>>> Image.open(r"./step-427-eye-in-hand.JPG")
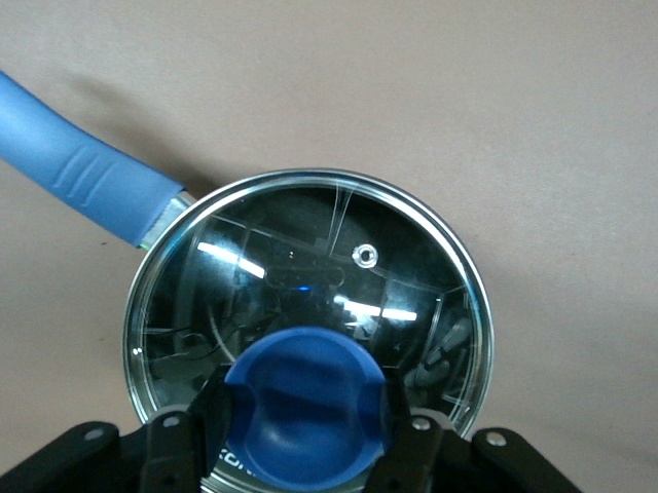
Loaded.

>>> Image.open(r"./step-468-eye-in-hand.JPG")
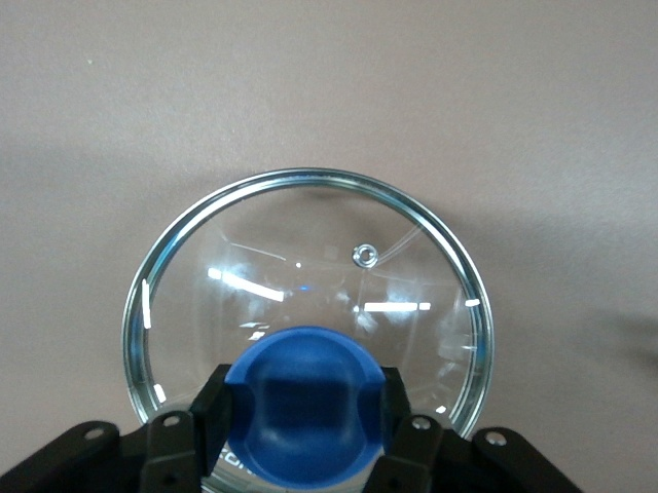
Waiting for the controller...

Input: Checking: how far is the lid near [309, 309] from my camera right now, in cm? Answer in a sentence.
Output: Along the camera's viewing axis, the lid near [309, 309] is 20.8 cm out.
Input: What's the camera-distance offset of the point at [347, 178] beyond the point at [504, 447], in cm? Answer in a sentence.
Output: Taking the point at [504, 447] as the reference, the point at [347, 178] is farther away by 7.9 cm.
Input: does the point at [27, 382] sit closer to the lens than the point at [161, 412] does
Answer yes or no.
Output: no
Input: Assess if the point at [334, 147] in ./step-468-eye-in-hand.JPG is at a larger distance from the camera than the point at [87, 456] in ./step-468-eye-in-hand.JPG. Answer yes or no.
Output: yes
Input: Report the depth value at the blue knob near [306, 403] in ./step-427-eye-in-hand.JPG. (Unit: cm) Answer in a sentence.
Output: In camera coordinates, the blue knob near [306, 403] in ./step-427-eye-in-hand.JPG has a depth of 14.8 cm.
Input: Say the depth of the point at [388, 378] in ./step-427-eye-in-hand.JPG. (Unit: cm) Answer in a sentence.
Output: The point at [388, 378] in ./step-427-eye-in-hand.JPG lies at roughly 14.7 cm from the camera.
